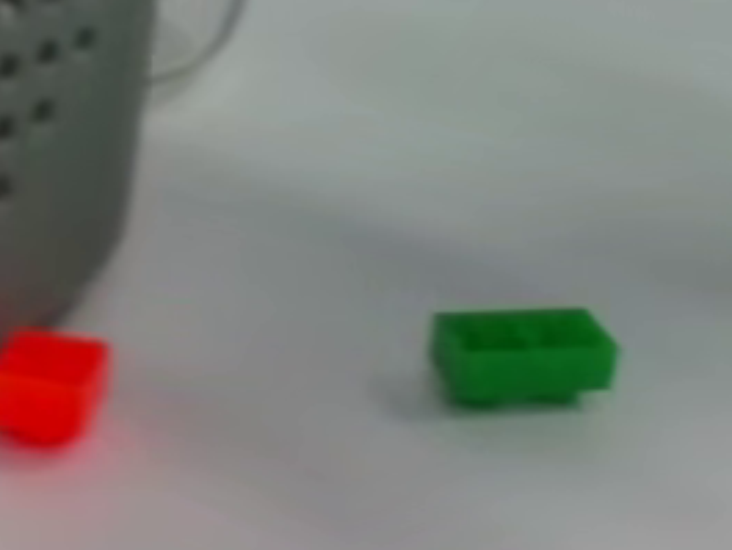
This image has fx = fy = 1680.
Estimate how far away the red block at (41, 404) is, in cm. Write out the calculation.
Physical size ≈ 1.9 cm
Edge pixels: (35, 450), (51, 332)
Size in the image = √((51 − 35)² + (450 − 332)²) = 119 px
Depth = focal length × physical size / size in the image = 1680 × 1.9 / 119 = 26.8 cm
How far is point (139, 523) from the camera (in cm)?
25.7
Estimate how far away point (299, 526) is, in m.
0.26
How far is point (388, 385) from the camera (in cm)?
30.8
